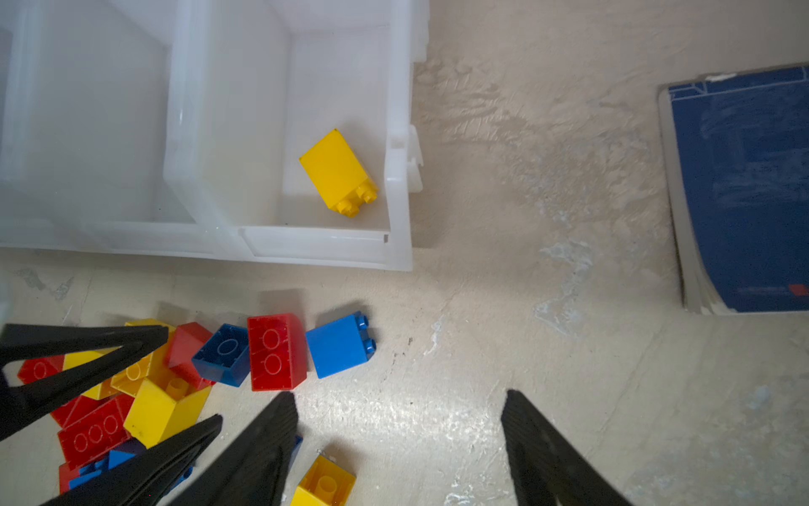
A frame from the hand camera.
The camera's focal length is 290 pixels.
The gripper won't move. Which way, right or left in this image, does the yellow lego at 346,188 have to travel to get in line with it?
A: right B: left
A
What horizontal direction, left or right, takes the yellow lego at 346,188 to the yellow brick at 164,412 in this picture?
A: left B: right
A
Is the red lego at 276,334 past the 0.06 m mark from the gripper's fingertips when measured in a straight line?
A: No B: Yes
B
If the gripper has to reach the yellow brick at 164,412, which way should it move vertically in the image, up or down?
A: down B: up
A
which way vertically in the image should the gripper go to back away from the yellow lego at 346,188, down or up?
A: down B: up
A
